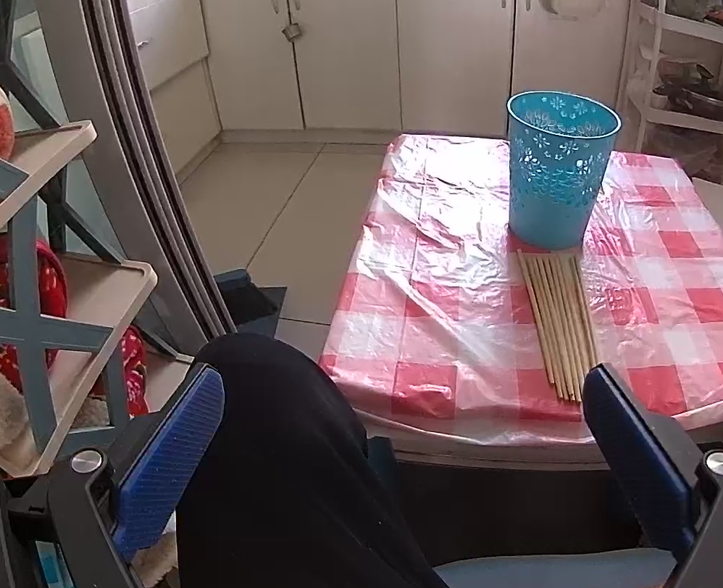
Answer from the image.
Prompt: What's the depth to point [670, 251] in inches?
Response: 19.2 inches, roughly.

Prompt: For my depth test, please say which of point [98, 547] and point [335, 327] is the farther object.
Response: Point [335, 327], by depth.

Prompt: For this image, determine the depth of point [149, 486]. Measure in inches.
Response: Looks like 3.0 inches.

Prompt: How far is point [686, 570] to point [98, 547] in inches?
Response: Looks like 3.3 inches.

